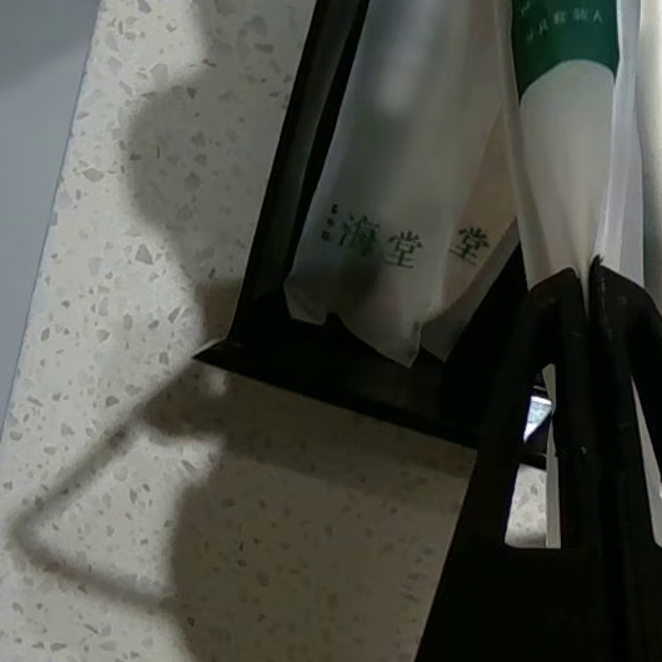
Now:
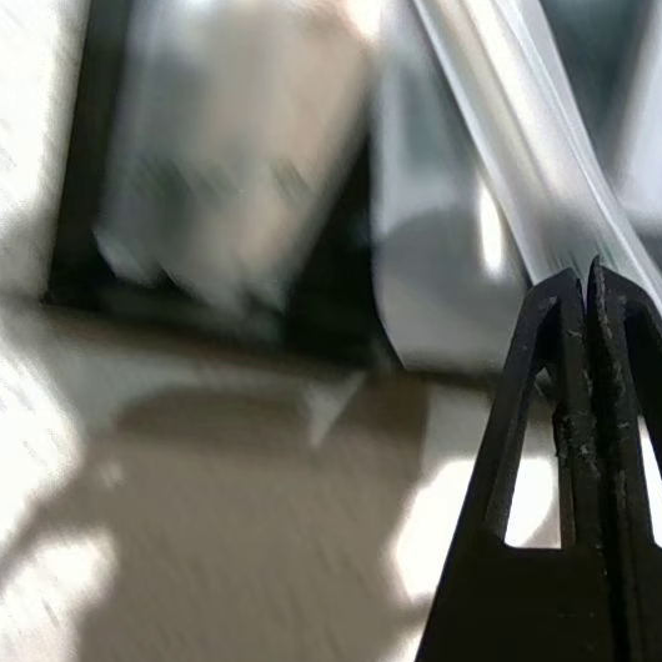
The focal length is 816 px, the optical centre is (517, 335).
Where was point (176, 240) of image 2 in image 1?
[355, 288]
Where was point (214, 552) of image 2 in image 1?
[346, 581]
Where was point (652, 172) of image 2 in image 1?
out of view
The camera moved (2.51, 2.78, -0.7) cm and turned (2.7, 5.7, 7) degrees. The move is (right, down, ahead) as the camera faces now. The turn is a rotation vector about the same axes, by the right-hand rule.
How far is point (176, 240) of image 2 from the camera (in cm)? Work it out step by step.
Same point in image 1: (355, 288)
Lens distortion: small
With the camera's turn undone = (355, 288) rotated by (-2.7, -5.7, -7) degrees = (267, 351)
Parallax in y = 351 − 240 = 111 px
Pixels from centre = 351 − 335 = 16 px
Depth = (focal length × move down − pixels from centre × move ahead) / parallax = (816 × 2.78 − 16 × (-0.7)) / 111 = (2268.48 − (-11.2)) / 111 = 2279.68 / 111 = 20.5 cm
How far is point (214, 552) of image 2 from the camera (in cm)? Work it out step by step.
Same point in image 1: (346, 581)
Lens distortion: small
With the camera's turn undone = (346, 581) rotated by (-2.7, -5.7, -7) degrees = (291, 655)
Parallax in y = 655 − 552 = 103 px
Pixels from centre = 655 − 335 = 320 px
Depth = (focal length × move down − pixels from centre × move ahead) / parallax = (816 × 2.78 − 320 × (-0.7)) / 103 = (2268.48 − (-224)) / 103 = 2492.48 / 103 = 24.2 cm
